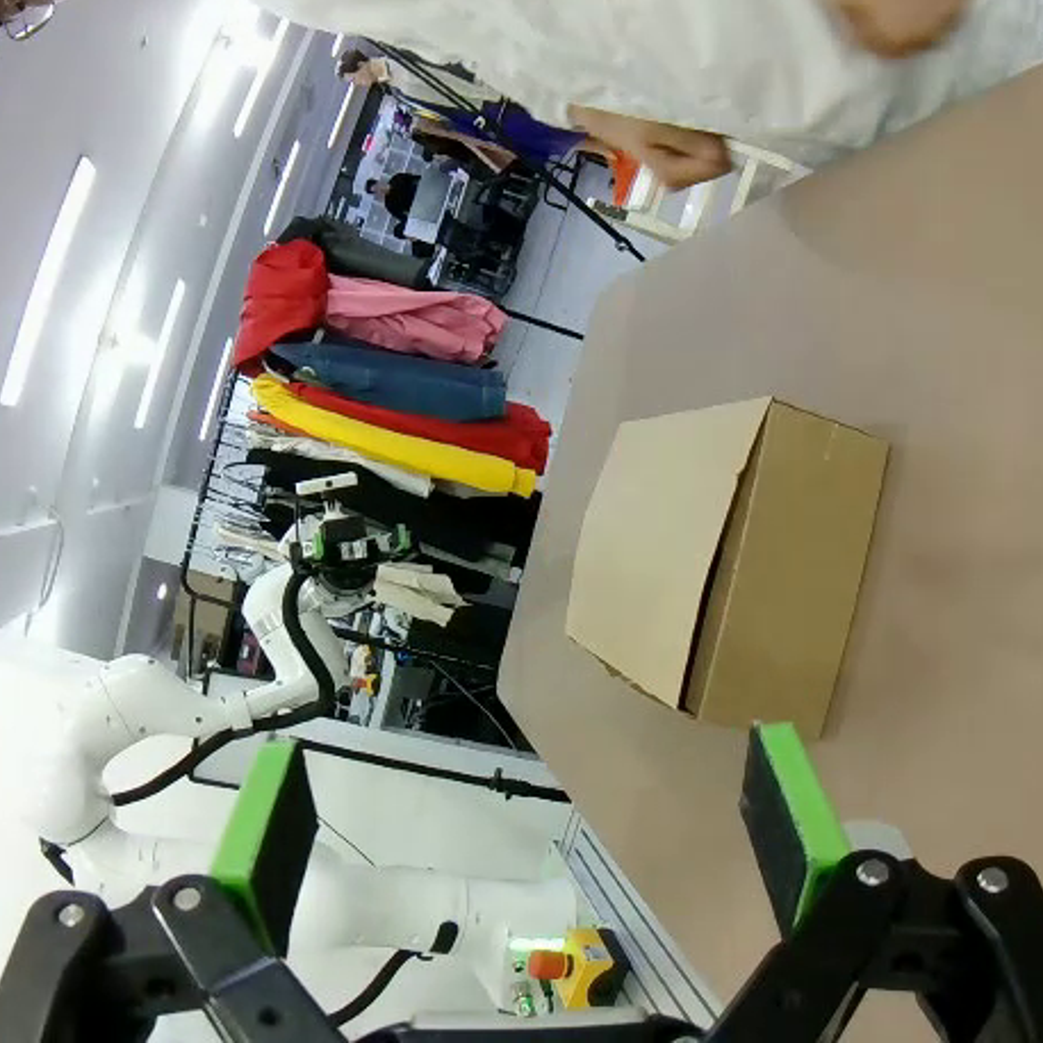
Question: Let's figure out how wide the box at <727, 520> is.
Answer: The span of the box at <727, 520> from edge to edge is 0.18 m.

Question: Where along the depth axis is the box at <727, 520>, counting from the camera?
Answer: The depth of the box at <727, 520> is 0.45 m.

